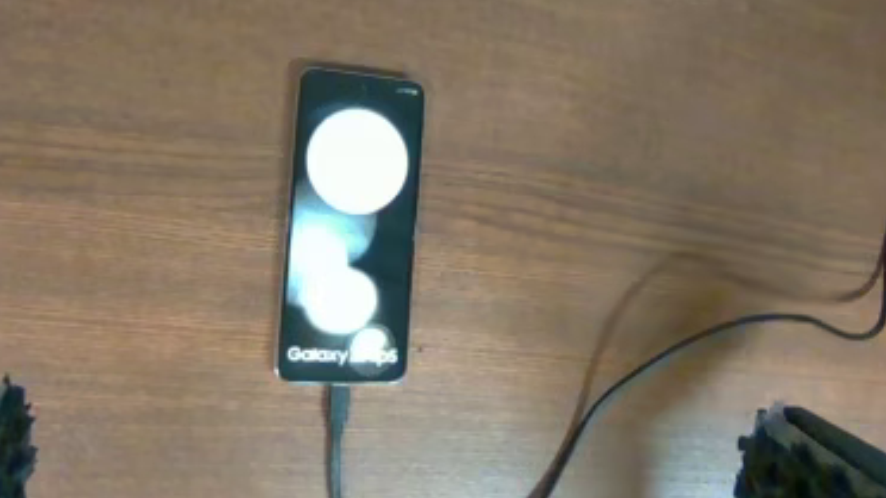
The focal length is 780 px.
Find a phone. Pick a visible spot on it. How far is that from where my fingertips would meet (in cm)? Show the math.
Where the fingertips would meet: at (396, 441), depth ~ 9.5 cm
Phone: at (358, 139), depth ~ 41.9 cm
Ahead = object depth - fingertip depth = 41.9 - 9.5 = 32.4 cm
Right of the fingertips ~ -2.4 cm
Down from the fingertips ~ -4.9 cm
Total distance = sqrt(ahead**2 + right**2 + down**2) = sqrt(32.4**2 + (-2.4)**2 + (-4.9)**2) = 32.9 cm
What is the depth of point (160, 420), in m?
0.38
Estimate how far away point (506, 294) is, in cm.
44.6
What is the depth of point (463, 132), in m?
0.45
